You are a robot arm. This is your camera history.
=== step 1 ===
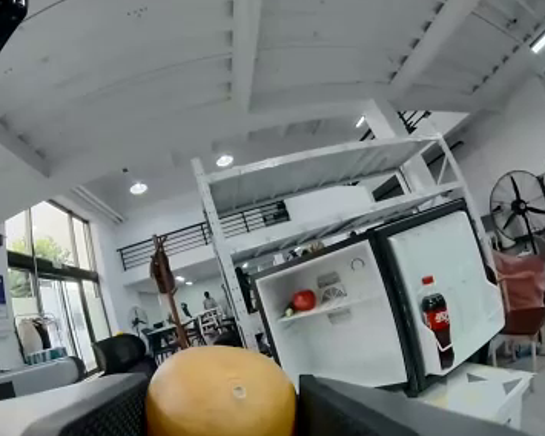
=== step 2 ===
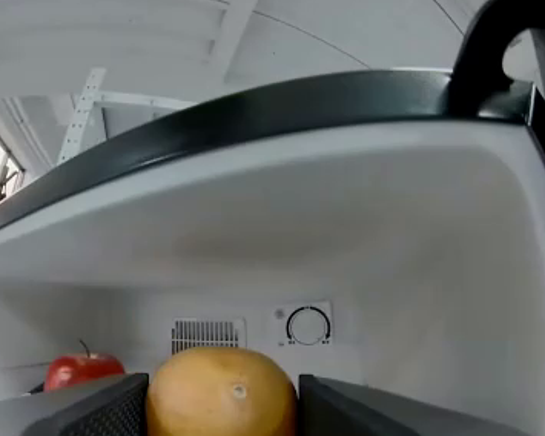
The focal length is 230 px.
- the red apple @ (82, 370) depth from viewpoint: 0.12 metres
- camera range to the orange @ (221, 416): 0.06 metres
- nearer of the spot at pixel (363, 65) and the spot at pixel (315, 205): The spot at pixel (315, 205)
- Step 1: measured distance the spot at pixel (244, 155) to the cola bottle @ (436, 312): 5.38 metres
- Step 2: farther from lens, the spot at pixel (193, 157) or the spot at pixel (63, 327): The spot at pixel (63, 327)
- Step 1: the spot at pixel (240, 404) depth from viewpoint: 0.07 metres
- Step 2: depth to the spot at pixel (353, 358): 0.20 metres
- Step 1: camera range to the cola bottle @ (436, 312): 0.50 metres
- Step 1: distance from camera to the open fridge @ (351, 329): 0.80 metres
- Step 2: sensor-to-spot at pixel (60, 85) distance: 1.10 metres
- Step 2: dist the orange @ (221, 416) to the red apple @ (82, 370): 0.16 metres
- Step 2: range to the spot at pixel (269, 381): 0.07 metres
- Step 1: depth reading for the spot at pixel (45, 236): 3.45 metres
